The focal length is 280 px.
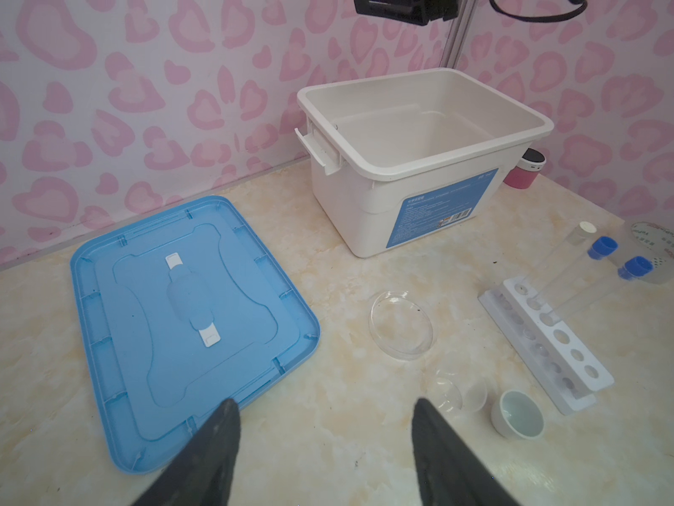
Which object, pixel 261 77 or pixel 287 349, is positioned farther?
pixel 261 77

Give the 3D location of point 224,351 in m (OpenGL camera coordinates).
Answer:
(-0.140, -0.113, -0.344)

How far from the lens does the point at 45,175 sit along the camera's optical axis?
1.270 ft

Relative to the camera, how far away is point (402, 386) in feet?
1.13

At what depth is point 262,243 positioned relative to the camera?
1.443ft

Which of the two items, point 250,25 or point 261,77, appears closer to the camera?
point 250,25

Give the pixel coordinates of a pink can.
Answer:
[523,171]

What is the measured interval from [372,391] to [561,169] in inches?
26.93

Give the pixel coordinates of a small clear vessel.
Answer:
[459, 390]

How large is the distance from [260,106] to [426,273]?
41.5cm

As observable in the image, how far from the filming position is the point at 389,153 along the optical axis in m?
0.59

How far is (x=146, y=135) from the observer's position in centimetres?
44.0

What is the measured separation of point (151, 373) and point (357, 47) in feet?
2.11

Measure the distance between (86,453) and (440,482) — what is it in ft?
1.20

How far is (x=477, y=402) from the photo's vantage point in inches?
13.44

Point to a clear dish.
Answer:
(399, 326)

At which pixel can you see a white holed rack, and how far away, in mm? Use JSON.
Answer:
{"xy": [559, 342], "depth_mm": 346}

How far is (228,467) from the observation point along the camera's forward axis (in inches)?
3.26

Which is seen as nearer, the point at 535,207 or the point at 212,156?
the point at 212,156

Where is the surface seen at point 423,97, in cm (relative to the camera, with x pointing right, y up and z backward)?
(16.5, 27.9, -55.0)

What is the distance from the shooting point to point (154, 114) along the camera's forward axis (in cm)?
43.0

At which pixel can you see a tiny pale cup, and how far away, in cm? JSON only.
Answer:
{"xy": [518, 413], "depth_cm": 32.1}
